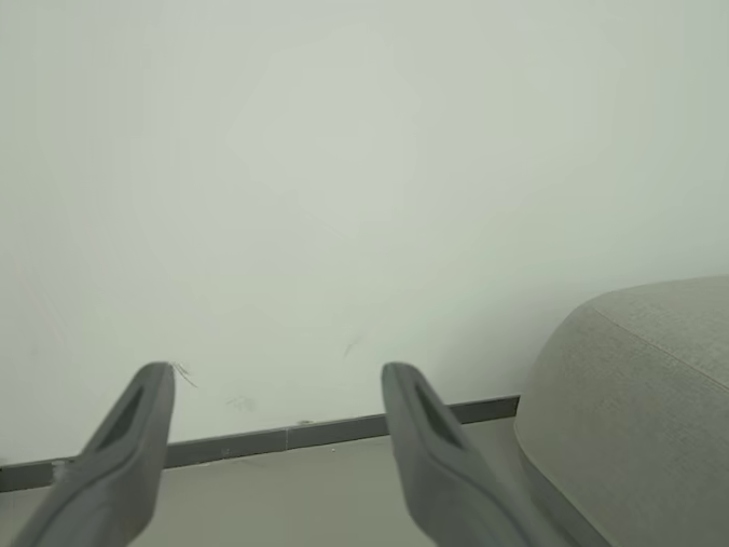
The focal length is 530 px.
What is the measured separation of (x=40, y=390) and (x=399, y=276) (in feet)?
1.89

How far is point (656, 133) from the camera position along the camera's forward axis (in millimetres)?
901

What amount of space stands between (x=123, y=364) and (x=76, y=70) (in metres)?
0.40

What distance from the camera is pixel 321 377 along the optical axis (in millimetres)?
867

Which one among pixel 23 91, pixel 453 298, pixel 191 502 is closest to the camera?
pixel 23 91

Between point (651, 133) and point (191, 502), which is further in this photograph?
point (651, 133)

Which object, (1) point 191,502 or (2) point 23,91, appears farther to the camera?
(1) point 191,502

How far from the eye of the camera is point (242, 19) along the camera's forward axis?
25.73 inches

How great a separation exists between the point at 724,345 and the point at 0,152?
2.771 feet

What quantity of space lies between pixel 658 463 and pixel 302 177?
1.787 ft

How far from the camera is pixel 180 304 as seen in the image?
74.0 cm

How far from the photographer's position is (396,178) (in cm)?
78.7

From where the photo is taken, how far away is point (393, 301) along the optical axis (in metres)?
0.86

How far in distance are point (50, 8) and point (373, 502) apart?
794 millimetres

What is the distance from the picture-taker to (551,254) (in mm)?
926

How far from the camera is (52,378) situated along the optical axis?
705 millimetres

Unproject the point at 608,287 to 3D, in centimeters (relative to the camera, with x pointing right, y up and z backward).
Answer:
(42.6, -2.9, -98.6)

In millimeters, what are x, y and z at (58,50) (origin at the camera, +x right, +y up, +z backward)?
(-355, 263, -596)

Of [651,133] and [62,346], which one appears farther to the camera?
[651,133]

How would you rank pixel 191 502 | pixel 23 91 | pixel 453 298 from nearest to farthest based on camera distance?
1. pixel 23 91
2. pixel 191 502
3. pixel 453 298

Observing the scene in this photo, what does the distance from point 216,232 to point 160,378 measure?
66.1 centimetres

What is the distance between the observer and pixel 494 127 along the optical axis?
31.86 inches

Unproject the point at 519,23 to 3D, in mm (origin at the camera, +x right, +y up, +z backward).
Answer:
(201, 328, -766)
